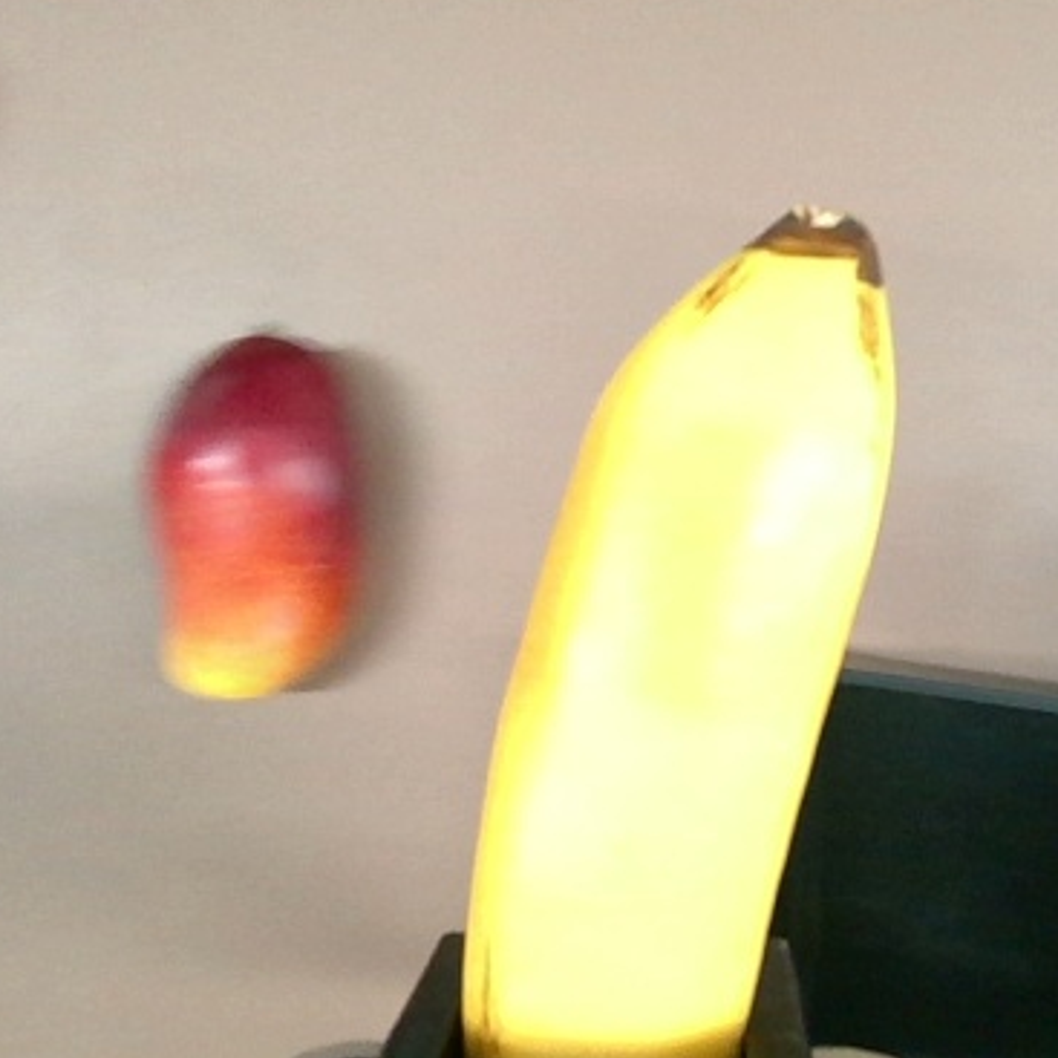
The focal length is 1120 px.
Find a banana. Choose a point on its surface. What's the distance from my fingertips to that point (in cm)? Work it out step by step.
Where the fingertips would meet: pixel (610, 1037), depth ≈ 16.4 cm
Banana: pixel (673, 776), depth ≈ 12.3 cm
Forward = object depth − fingertip depth = 12.3 − 16.4 = -4.1 cm
Right of the fingertips ≈ 0.9 cm
Down from the fingertips ≈ -4.4 cm
Total distance = √(forward² + right² + down²) = √((-4.1)² + 0.9² + (-4.4)²) = 6.1 cm
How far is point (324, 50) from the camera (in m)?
0.383
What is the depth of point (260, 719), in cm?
41.1
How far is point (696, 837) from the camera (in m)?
0.125
